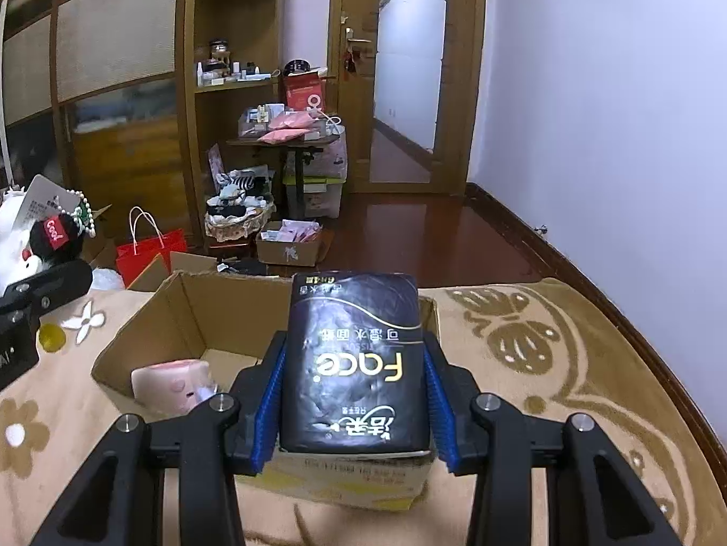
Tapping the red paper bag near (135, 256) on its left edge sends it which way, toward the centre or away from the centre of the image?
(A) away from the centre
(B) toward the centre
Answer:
B
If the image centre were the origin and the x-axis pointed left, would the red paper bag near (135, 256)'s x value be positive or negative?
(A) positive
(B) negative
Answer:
A
